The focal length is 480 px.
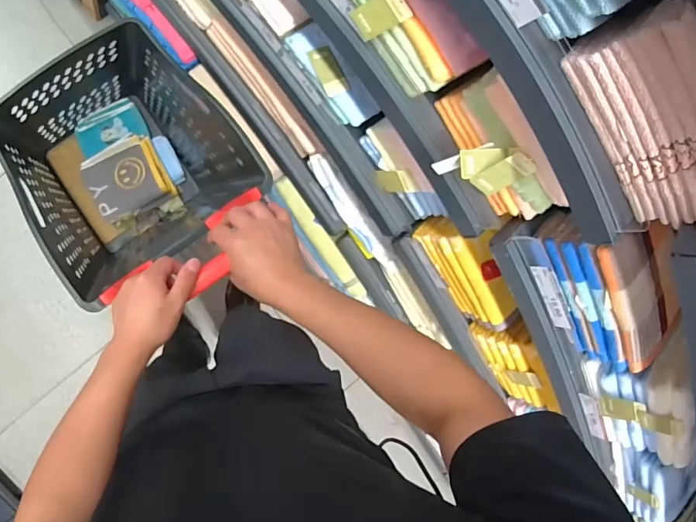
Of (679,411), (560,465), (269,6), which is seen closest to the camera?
(560,465)

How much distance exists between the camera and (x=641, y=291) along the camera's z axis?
50.0 cm

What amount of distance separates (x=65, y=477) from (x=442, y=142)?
565 millimetres

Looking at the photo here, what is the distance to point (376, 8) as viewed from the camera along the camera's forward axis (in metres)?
0.499

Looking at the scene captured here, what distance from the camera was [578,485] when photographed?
0.277m

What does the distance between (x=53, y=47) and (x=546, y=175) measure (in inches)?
57.77

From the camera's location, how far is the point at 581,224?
432mm

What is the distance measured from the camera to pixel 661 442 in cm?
58.6

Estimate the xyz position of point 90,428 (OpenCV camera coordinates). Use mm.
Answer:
(-238, 158, 378)

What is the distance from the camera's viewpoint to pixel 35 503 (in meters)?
0.315

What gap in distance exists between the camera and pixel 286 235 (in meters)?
0.541

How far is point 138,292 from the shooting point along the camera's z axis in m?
0.477

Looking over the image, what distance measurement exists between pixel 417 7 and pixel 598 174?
0.258 meters

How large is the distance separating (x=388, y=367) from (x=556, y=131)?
0.893ft

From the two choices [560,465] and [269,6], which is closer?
[560,465]

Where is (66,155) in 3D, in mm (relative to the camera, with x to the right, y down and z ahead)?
(-785, -321, 1164)

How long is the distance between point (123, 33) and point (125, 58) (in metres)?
0.115

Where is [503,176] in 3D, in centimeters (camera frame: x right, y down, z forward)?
(18.8, -10.1, 54.0)

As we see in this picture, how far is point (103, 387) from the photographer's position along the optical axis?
40.4 centimetres

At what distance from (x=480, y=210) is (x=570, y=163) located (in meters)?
0.231

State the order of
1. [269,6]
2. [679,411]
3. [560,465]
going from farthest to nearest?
[269,6]
[679,411]
[560,465]
